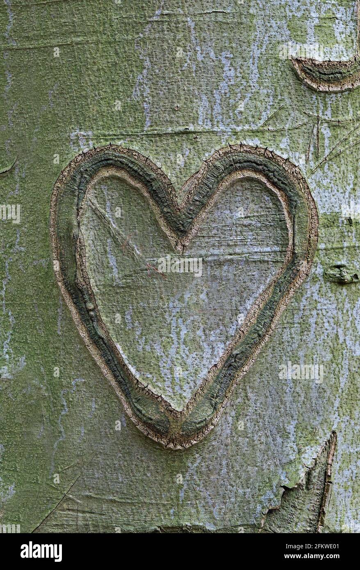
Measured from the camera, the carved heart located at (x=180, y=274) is 428mm away.
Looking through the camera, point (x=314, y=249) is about 435mm away.
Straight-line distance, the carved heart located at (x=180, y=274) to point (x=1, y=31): 158mm.
